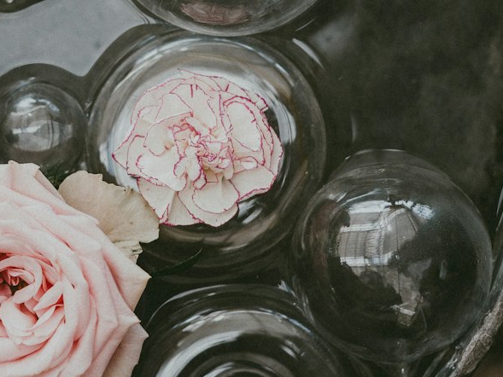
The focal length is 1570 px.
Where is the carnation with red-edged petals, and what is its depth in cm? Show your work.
Location: (200, 148)
Edge pixels: (116, 161), (277, 136)
Size in the image = √((277 - 116)² + (161 - 136)²) = 163 px
Real size ≈ 5.5 cm
Distance from the camera = focal length × real size / size in the image = 1570 × 5.5 / 163 = 53.0 cm
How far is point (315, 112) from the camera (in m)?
0.595
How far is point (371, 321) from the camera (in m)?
0.551
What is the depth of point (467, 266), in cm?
54.8
